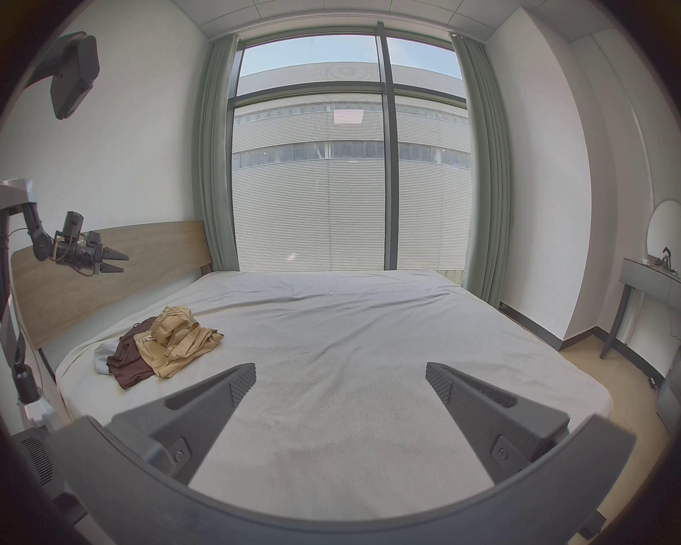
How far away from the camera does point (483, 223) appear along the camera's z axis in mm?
1250

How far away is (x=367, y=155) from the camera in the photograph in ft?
4.57

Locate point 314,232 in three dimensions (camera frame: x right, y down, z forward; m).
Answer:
(-0.224, -0.342, 1.559)

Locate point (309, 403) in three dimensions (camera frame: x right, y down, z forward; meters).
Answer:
(-0.071, 0.298, 0.365)

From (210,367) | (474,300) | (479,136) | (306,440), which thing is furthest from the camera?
(479,136)

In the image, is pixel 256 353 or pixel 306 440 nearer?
pixel 306 440

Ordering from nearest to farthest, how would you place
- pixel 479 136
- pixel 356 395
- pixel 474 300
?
pixel 356 395 → pixel 474 300 → pixel 479 136

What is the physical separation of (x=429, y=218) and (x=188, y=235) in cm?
198.3

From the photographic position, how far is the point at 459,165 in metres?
1.28

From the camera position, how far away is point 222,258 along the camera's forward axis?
1462mm

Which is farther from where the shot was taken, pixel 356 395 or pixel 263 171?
pixel 263 171

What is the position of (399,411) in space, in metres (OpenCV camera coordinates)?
(0.128, 0.298, 0.329)

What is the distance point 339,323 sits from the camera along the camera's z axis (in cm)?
70.6

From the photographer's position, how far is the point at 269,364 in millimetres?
485

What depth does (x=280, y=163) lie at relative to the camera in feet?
4.63

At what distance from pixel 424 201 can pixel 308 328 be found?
52.90 inches

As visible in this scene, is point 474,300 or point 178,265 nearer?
point 474,300

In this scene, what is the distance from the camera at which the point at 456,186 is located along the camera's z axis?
1332 millimetres

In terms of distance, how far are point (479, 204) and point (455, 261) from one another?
20.81 inches

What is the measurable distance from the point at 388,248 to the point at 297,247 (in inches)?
30.93

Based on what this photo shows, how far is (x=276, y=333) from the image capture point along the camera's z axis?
643mm

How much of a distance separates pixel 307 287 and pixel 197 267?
100.8 cm

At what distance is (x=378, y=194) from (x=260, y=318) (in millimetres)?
1316
